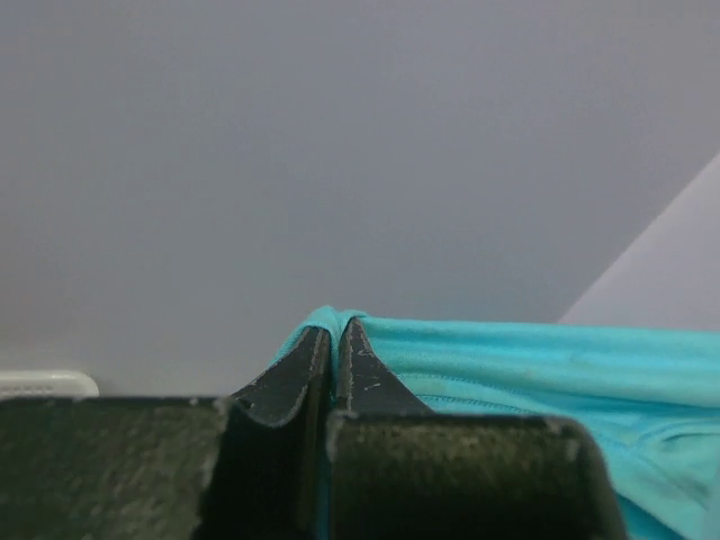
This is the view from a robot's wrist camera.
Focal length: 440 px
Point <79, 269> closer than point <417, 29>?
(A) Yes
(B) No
B
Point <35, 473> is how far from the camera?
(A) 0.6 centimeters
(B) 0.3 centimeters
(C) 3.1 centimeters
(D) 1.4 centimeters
C
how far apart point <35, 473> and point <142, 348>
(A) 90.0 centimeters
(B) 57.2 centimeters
B
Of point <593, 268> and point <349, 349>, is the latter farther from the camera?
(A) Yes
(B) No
B
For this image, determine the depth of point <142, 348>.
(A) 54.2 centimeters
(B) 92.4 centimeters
A
